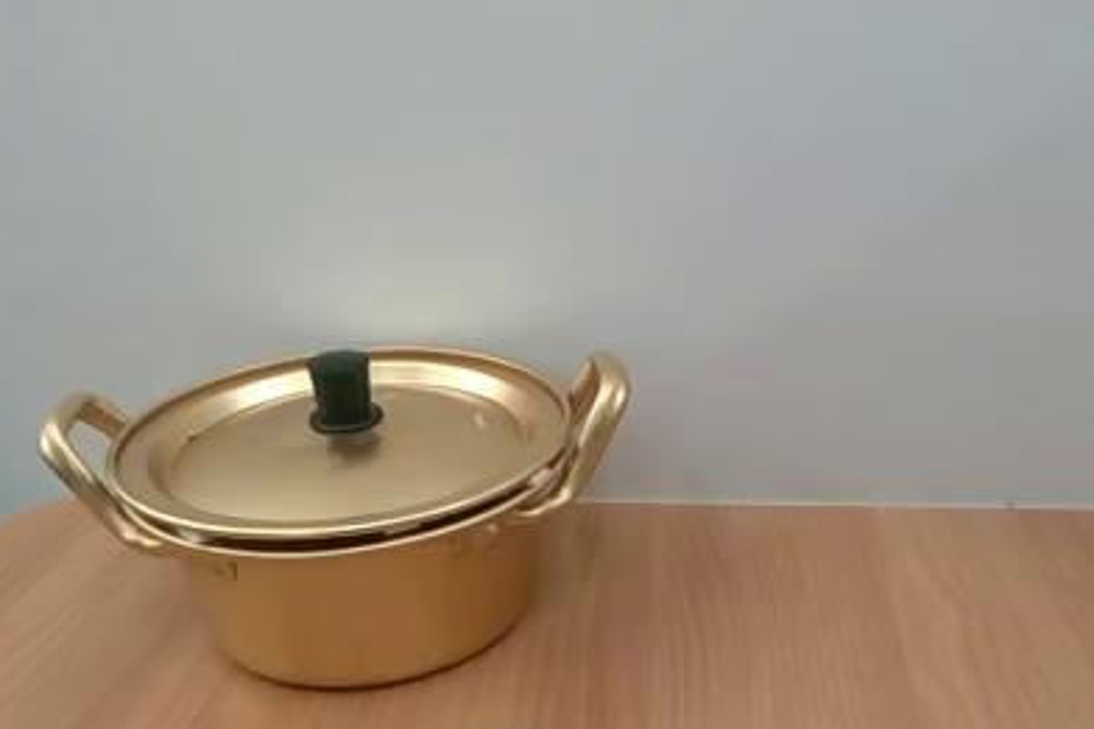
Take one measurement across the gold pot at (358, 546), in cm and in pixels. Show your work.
Physical size ≈ 11.8 cm
Edges: (330, 352), (353, 684)
Size in pixels = √((353 − 330)² + (684 − 352)²) = 333 px
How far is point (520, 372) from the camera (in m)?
0.442
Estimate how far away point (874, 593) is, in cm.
42.9
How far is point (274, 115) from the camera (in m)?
0.438
